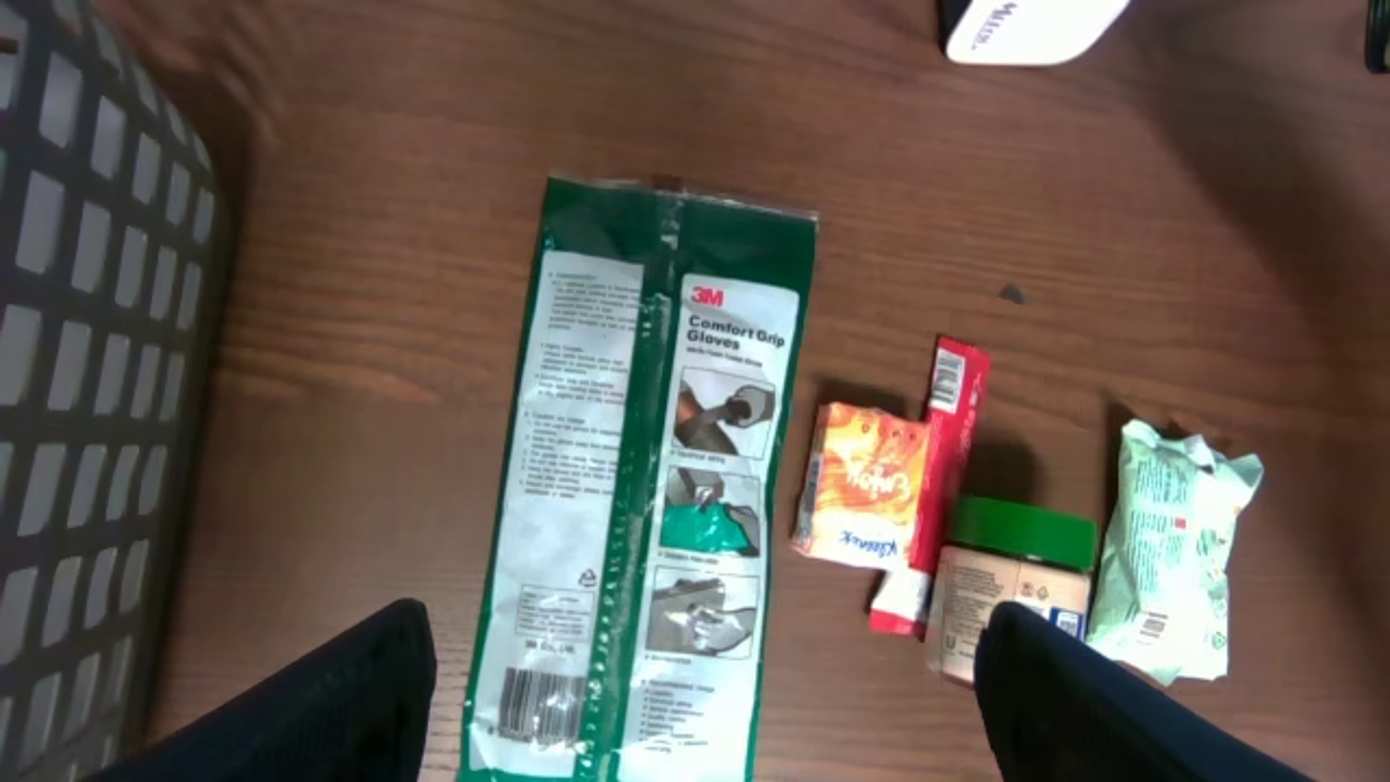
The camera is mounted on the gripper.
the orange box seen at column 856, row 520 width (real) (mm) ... 55
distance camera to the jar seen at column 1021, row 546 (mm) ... 310
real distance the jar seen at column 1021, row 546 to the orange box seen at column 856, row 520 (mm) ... 72
